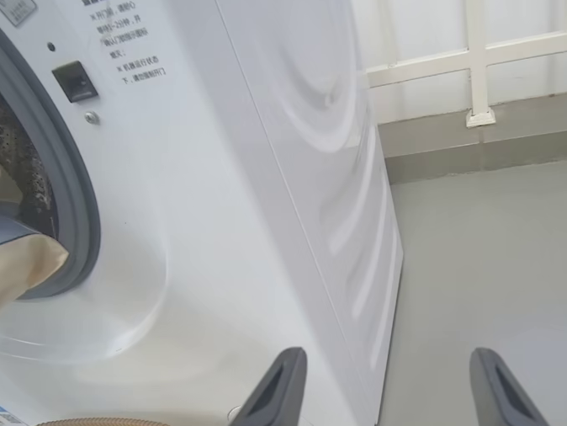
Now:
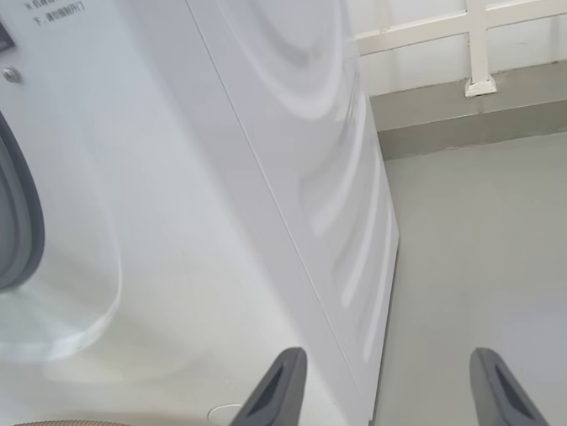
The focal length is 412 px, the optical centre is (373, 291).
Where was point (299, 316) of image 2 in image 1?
[317, 325]
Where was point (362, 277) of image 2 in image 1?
[371, 292]
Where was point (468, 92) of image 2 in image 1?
[469, 122]
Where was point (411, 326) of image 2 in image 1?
[414, 339]
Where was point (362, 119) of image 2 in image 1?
[372, 147]
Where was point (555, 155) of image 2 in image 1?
[551, 182]
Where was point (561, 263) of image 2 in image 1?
[554, 283]
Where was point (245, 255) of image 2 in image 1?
[276, 269]
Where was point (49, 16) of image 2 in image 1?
[135, 77]
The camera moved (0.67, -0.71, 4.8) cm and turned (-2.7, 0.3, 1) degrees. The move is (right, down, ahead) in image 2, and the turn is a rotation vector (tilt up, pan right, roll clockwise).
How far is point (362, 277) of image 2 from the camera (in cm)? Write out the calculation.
Match in image 1: (371, 292)
Lens distortion: small
With the camera's turn undone = (371, 292) rotated by (2.7, -0.3, -1) degrees = (369, 273)
Shift in x = 369 − 362 = 7 px, too small to triangulate
Depth ≈ 50.4 cm
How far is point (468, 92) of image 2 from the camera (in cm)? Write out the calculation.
Match in image 1: (469, 122)
Lens distortion: small
With the camera's turn undone = (469, 122) rotated by (2.7, -0.3, -1) degrees = (466, 97)
Shift in y = 97 − 92 = 5 px, too small to triangulate
Depth ≈ 93.2 cm
